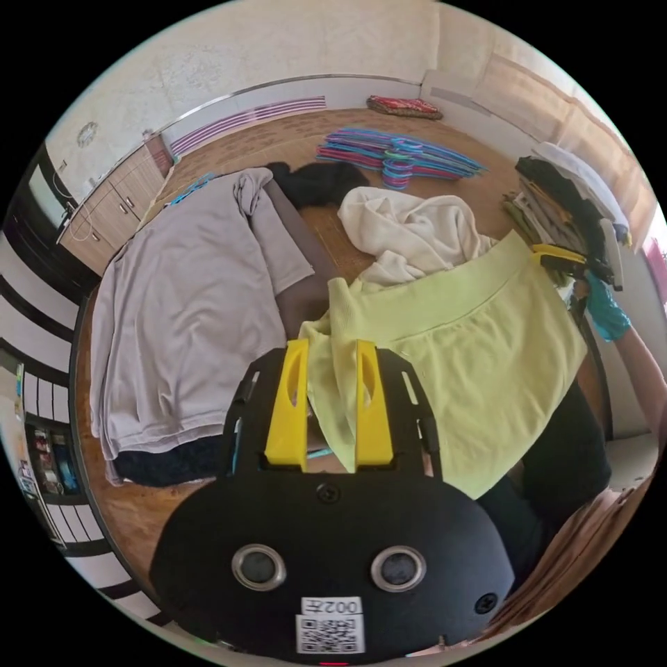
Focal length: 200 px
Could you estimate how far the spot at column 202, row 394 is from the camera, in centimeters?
about 22.1 cm

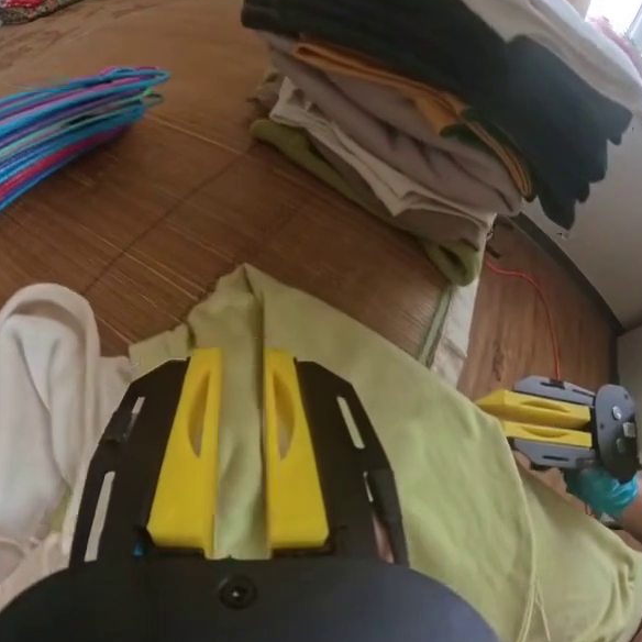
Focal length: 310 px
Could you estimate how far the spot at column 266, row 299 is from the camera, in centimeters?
about 25.2 cm

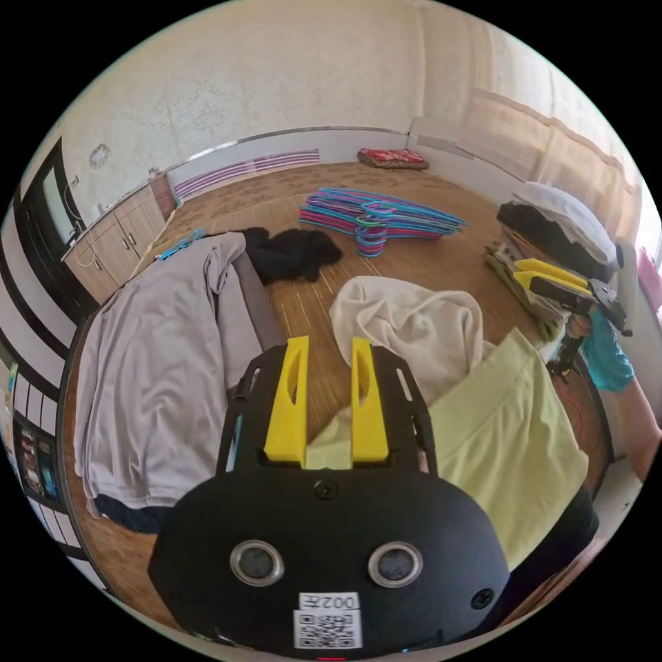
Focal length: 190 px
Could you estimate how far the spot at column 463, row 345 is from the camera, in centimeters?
about 30.7 cm

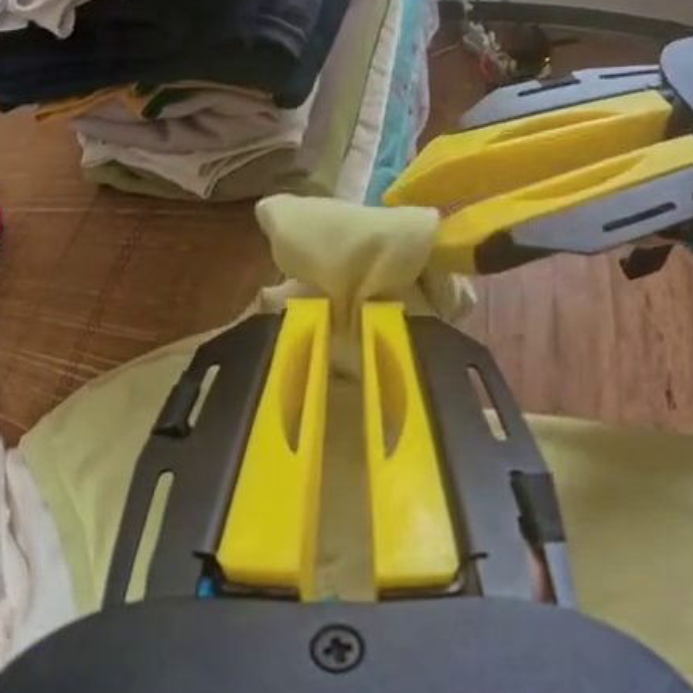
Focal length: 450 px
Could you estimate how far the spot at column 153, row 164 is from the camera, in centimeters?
about 41.9 cm

